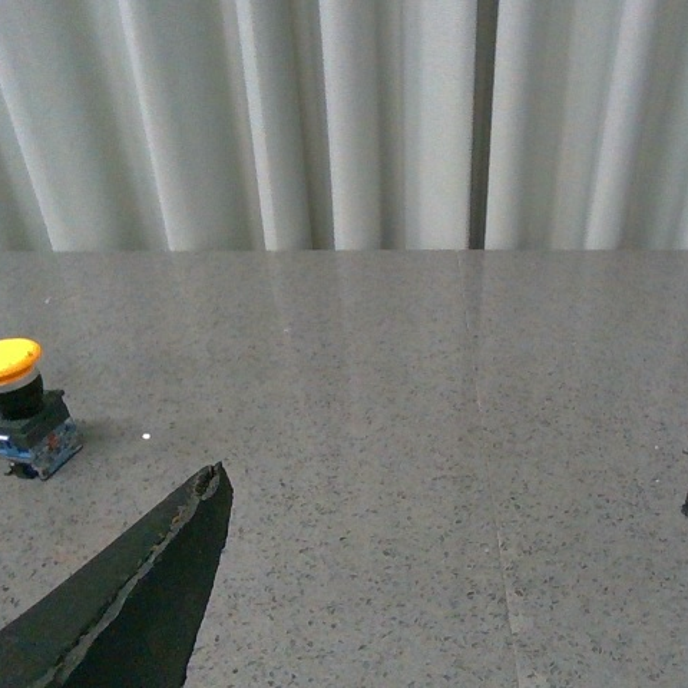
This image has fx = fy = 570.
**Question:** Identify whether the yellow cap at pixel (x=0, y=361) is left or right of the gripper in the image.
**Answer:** Hmm, left.

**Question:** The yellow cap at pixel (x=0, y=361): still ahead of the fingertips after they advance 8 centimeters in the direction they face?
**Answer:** Yes

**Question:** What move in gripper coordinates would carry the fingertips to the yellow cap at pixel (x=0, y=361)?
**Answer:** It's 22.2 centimeters to the left, 8.8 centimeters down and 18.4 centimeters forward.

